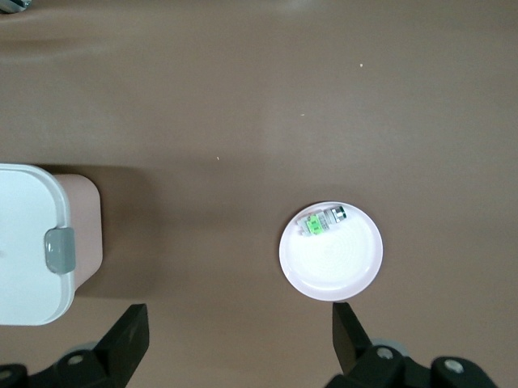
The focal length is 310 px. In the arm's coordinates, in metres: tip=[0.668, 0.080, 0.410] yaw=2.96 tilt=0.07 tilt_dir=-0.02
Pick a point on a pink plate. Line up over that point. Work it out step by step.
Pink plate: at (332, 263)
Spot straight below the gripper: (268, 199)
Gap right in the image ≈ 0.118 m
Gap up in the image ≈ -0.120 m
Image right, in the arm's axes = (cos(yaw), sin(yaw)) = (cos(2.96), sin(2.96)) = (-0.984, 0.181)
Image up, in the arm's axes = (-sin(yaw), cos(yaw)) = (-0.181, -0.984)
Move = gap right * image right + gap up * image up = 0.118 * (-0.984, 0.181) + (-0.120) * (-0.181, -0.984) = (-0.094, 0.139) m
Target = tip + move = (0.668, 0.080) + (-0.094, 0.139) = (0.574, 0.219) m
Length of the move = sqrt((-0.094)^2 + 0.139^2) = 0.168 m
Lined up before the move (within 0.02 m)? 0.168 >= 0.02, so no
